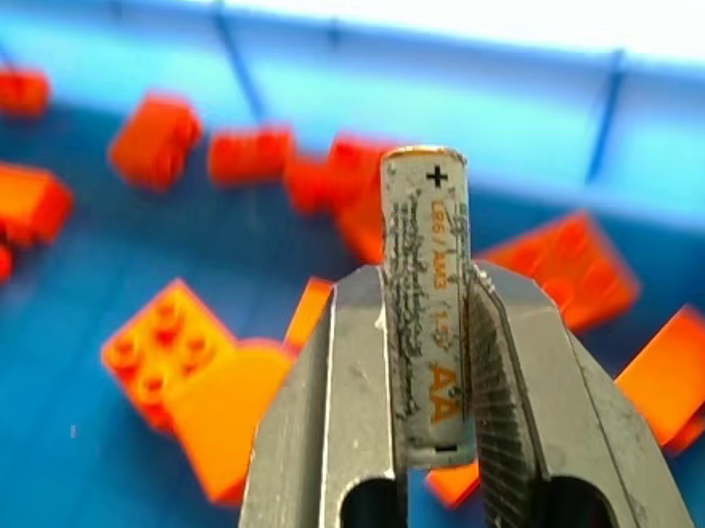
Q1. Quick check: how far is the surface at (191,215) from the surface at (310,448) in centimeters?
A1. 17 centimeters.

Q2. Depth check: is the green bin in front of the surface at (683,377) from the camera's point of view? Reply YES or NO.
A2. No green bin in view.

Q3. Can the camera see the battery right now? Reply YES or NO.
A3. YES.

